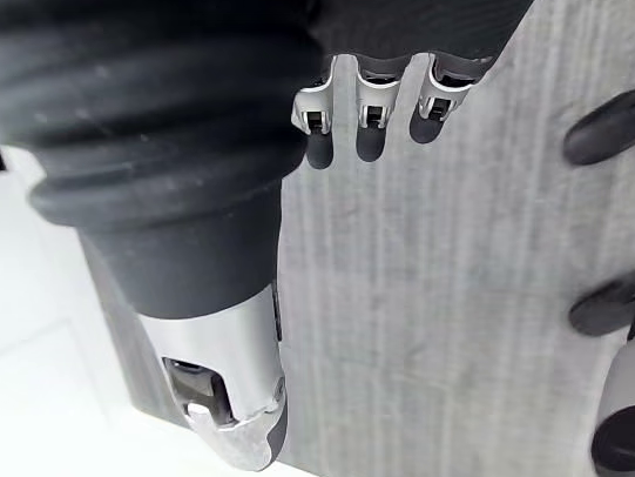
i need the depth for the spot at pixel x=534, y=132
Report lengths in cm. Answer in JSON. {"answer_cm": 52.0}
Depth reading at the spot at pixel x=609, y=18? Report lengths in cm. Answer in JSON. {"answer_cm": 45.5}
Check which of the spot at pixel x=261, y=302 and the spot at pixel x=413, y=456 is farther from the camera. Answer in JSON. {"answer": "spot at pixel x=413, y=456"}
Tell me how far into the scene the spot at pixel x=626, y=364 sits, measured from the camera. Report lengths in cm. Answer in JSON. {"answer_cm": 34.4}
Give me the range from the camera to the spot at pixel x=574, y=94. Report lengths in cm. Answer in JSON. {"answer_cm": 49.0}
